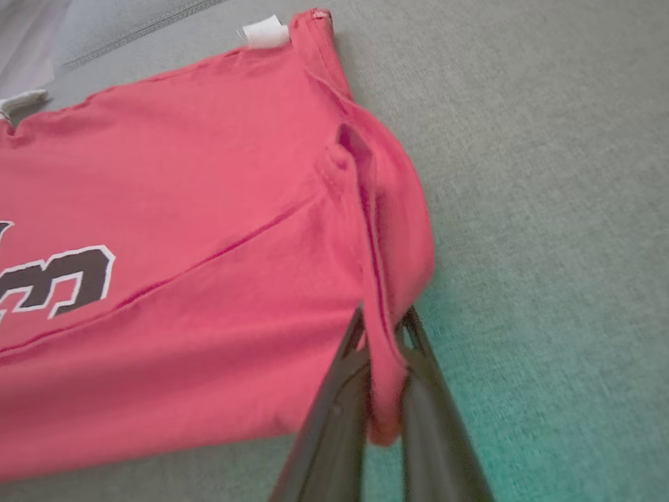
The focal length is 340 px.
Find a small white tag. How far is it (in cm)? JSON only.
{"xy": [265, 33], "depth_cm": 20.8}
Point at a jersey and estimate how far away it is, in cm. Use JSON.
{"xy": [178, 175], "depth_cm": 17.5}
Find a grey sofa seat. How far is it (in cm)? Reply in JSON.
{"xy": [631, 209], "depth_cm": 13.4}
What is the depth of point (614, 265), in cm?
12.5
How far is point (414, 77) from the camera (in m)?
0.184
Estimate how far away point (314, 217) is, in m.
0.136
